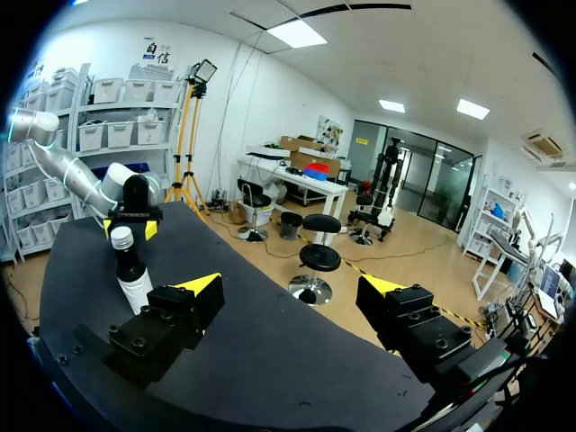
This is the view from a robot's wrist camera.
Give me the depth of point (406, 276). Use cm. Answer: Approximately 181.7 cm.
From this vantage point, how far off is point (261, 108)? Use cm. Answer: Approximately 258.8 cm.
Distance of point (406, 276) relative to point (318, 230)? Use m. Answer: Approximately 1.306 m.
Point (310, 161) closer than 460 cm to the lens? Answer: Yes.
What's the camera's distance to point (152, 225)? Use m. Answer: Approximately 0.305 m.
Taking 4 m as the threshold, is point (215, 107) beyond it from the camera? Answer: No.
